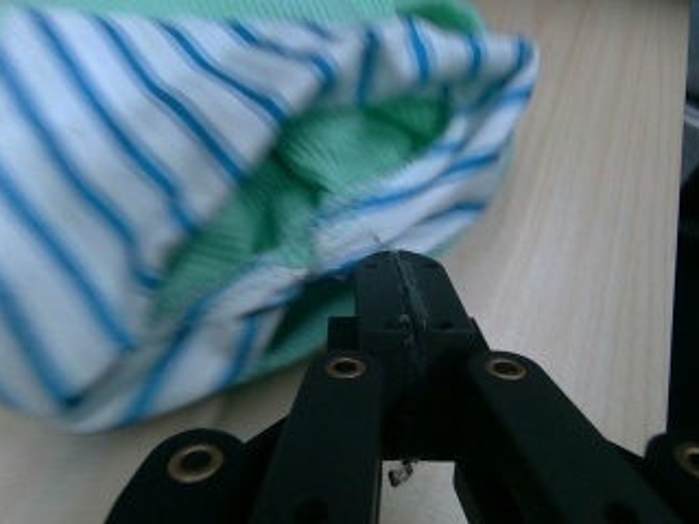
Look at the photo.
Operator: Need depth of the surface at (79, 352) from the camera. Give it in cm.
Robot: The camera is separated from the surface at (79, 352) by 8.5 cm.
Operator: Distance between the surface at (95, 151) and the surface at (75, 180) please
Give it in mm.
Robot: The surface at (75, 180) lies at a distance from the surface at (95, 151) of about 8 mm.
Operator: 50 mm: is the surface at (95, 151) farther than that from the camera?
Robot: yes
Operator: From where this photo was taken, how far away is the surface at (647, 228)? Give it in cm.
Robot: The surface at (647, 228) appears at a camera distance of 16.5 cm.
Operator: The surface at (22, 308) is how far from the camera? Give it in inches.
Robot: Measured from the camera, the surface at (22, 308) is 3.4 in away.
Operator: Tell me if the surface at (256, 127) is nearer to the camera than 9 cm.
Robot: no
